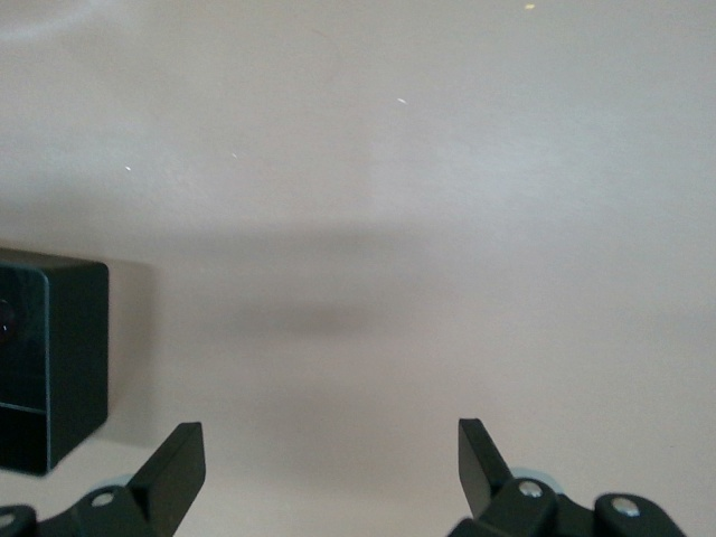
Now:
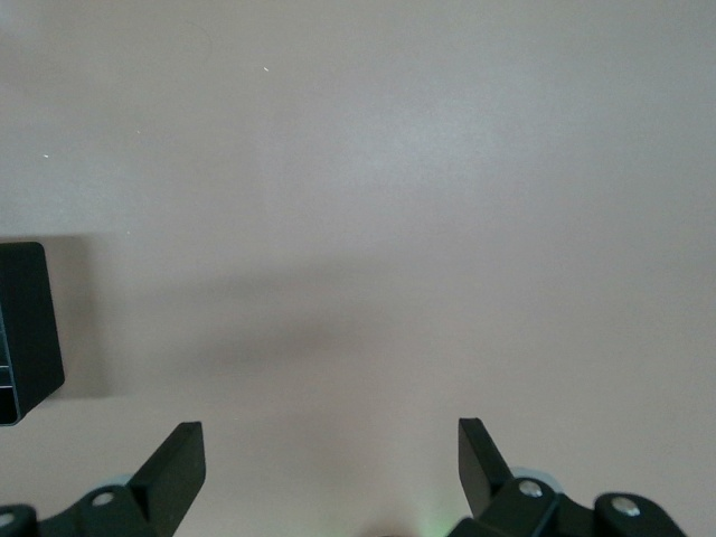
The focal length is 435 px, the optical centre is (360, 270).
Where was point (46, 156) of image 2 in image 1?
[129, 166]
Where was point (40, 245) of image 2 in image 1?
[106, 266]
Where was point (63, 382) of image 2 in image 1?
[105, 420]
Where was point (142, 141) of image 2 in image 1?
[238, 166]
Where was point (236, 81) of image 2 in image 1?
[363, 110]
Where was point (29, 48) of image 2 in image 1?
[132, 42]
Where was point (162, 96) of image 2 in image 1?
[271, 116]
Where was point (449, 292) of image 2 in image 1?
[583, 416]
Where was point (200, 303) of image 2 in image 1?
[271, 366]
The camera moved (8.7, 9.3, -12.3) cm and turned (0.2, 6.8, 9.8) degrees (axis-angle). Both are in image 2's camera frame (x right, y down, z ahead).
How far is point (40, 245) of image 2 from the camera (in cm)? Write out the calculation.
Match in image 1: (106, 266)
Lens distortion: small
Corrected for the turn = (106, 266) rotated by (-0.2, -6.8, -9.8) degrees = (35, 319)
Parallax in y = 319 - 245 = 74 px
Pixels from centre = 319 - 270 = 49 px
Depth = (focal length × move down - pixels from centre × move ahead) / parallax = (435 × 9.3 - 49 × (-12.3)) / 74 = (4045.5 - (-602.7)) / 74 = 4648.2 / 74 = 62.8 cm
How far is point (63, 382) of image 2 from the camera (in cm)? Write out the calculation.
Match in image 1: (105, 420)
Lens distortion: small
Corrected for the turn = (105, 420) rotated by (-0.2, -6.8, -9.8) degrees = (63, 483)
Parallax in y = 483 - 382 = 101 px
Pixels from centre = 483 - 270 = 213 px
Depth = (focal length × move down - pixels from centre × move ahead) / parallax = (435 × 9.3 - 213 × (-12.3)) / 101 = (4045.5 - (-2619.9)) / 101 = 6665.4 / 101 = 66.0 cm
